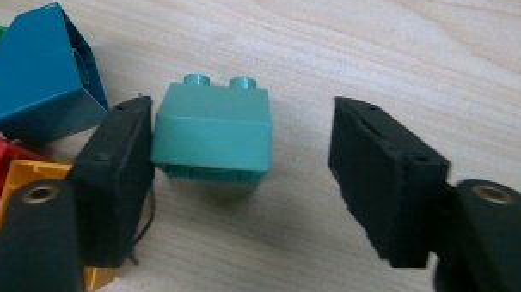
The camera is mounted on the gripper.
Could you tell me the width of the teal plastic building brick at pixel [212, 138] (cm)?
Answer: The teal plastic building brick at pixel [212, 138] has a width of 2.7 cm.
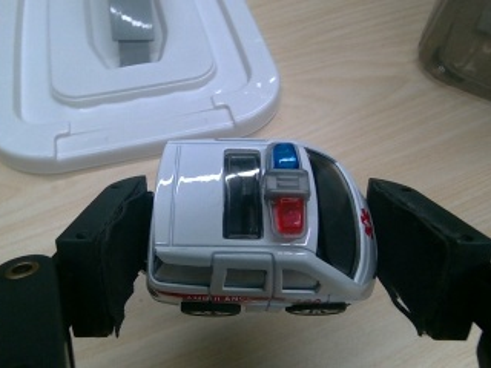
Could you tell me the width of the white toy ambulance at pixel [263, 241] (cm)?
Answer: The white toy ambulance at pixel [263, 241] has a width of 5.3 cm.
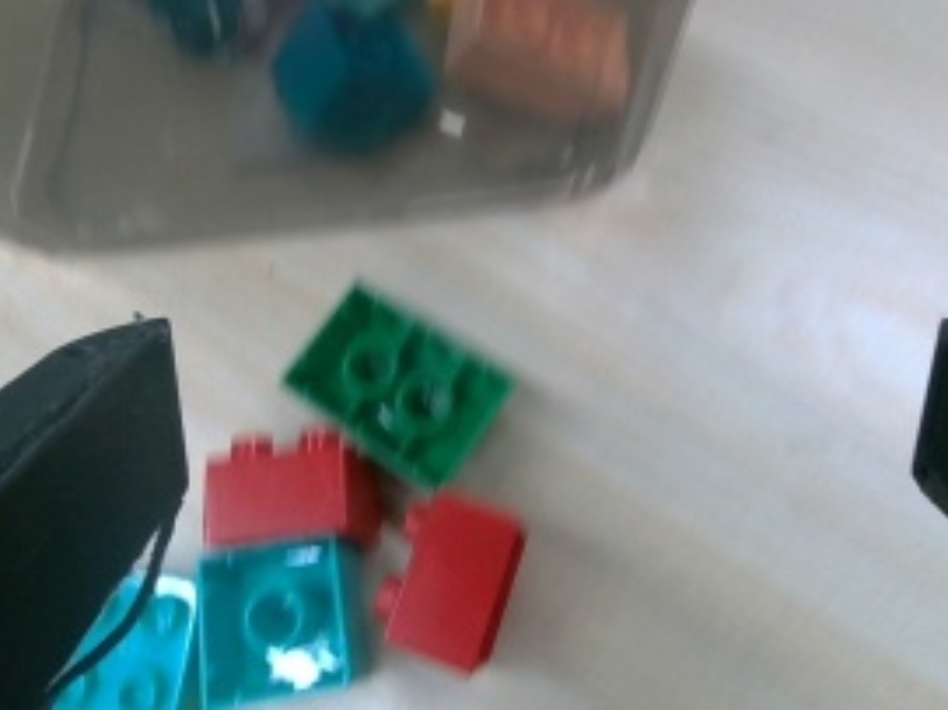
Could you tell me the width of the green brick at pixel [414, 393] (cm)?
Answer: The green brick at pixel [414, 393] has a width of 4.6 cm.
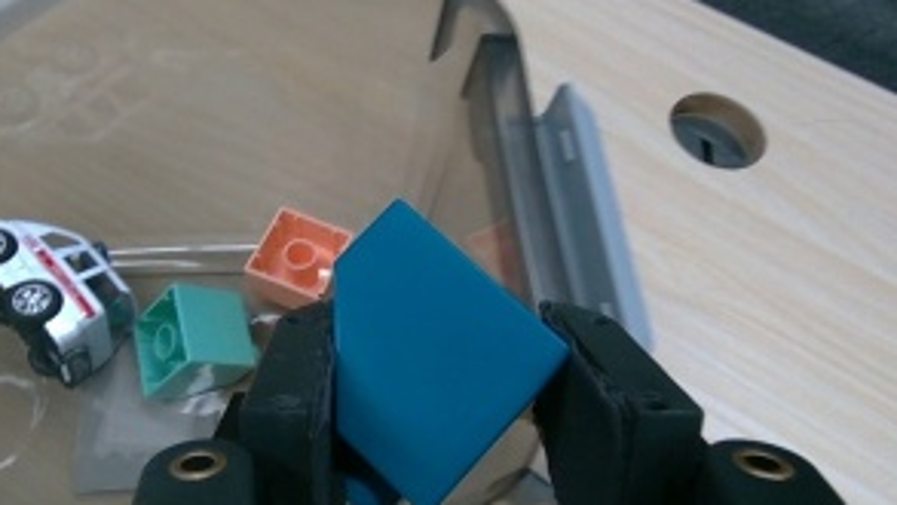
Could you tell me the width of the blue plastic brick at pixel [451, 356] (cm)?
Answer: The blue plastic brick at pixel [451, 356] has a width of 3.0 cm.
